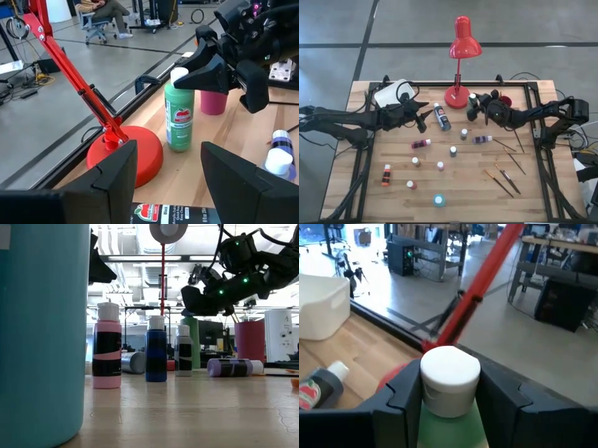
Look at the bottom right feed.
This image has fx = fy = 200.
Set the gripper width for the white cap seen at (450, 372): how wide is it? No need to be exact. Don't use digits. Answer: two centimetres
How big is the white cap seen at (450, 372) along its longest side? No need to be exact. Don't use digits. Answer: three centimetres
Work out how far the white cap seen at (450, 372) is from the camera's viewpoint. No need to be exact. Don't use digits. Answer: nine centimetres
